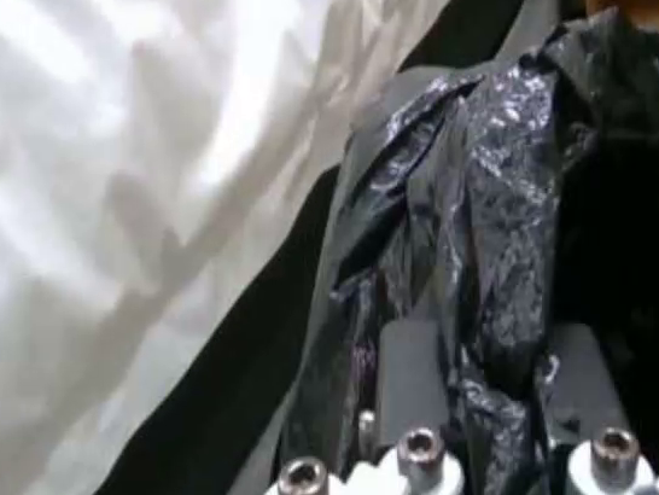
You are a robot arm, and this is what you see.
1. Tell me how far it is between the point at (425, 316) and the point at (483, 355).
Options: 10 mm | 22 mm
22 mm
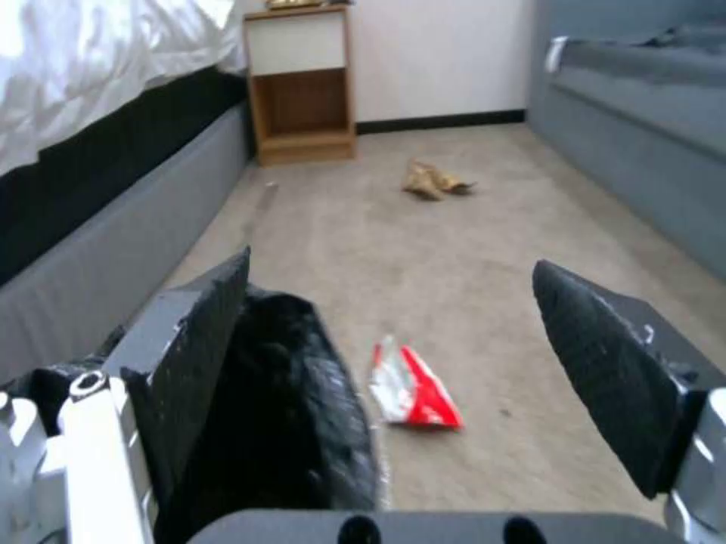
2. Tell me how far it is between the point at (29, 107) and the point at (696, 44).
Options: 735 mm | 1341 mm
1341 mm
